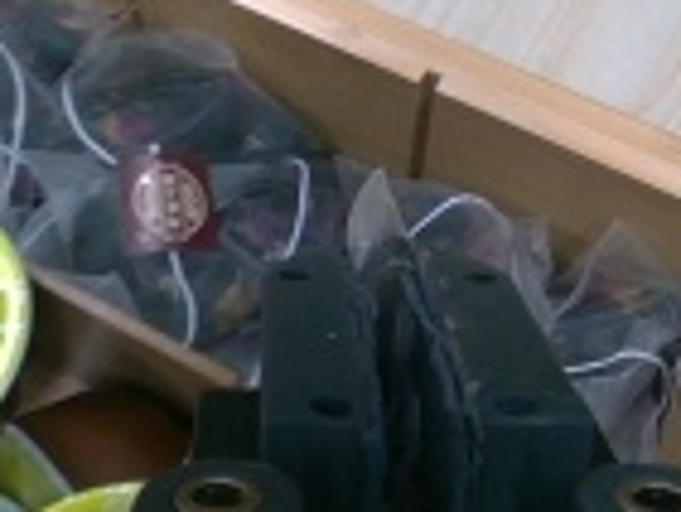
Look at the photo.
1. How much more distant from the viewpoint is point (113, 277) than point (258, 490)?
That's about 0.116 meters.
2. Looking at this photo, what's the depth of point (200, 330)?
Around 0.204 meters.
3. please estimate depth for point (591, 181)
0.197 meters from the camera.
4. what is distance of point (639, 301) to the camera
Approximately 0.203 meters.
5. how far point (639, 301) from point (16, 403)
roughly 0.119 meters
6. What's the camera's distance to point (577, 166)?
0.196 meters or so.
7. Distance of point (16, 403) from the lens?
It's about 0.190 meters away.
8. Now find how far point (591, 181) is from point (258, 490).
The distance is about 0.138 meters.
